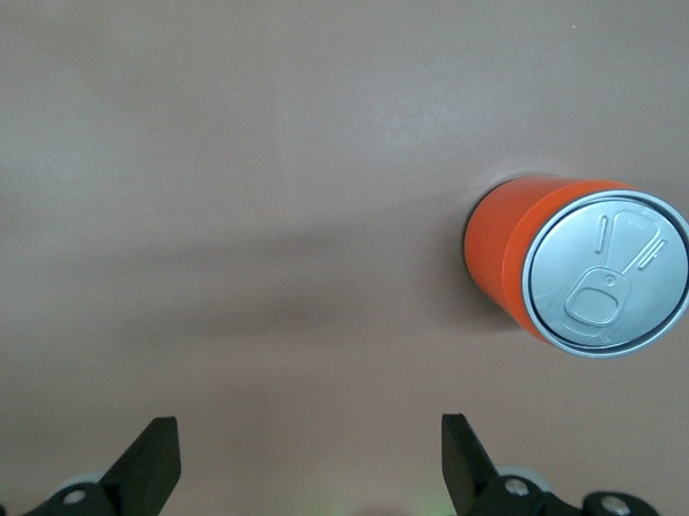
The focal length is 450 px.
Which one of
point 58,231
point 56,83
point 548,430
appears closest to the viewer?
point 56,83

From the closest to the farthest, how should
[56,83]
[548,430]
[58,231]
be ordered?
[56,83], [58,231], [548,430]

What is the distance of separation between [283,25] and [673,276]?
524 millimetres

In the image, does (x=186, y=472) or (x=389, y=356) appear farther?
(x=186, y=472)

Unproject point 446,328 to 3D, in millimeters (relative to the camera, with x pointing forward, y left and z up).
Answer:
(652, -148, -103)

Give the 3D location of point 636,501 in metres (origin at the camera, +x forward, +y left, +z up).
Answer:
(0.095, -0.062, -0.052)

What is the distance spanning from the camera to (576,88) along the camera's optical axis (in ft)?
1.89

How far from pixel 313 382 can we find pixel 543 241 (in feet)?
1.32

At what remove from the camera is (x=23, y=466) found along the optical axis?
2.376 feet

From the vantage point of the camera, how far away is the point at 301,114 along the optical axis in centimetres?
59.4

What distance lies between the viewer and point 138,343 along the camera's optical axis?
0.67m

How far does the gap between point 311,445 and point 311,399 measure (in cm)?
7.8

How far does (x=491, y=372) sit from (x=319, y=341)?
0.26 m

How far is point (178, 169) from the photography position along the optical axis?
614 millimetres

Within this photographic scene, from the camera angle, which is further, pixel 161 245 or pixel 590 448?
pixel 590 448

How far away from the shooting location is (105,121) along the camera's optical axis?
0.60 meters

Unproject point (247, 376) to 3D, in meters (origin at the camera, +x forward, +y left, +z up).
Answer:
(0.677, 0.147, -0.181)

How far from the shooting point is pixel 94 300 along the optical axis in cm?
65.9

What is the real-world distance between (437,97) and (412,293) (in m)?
0.27

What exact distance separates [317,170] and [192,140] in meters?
0.17

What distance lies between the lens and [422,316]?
64.9 centimetres

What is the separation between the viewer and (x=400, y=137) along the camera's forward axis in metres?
0.60

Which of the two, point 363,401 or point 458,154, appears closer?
point 458,154
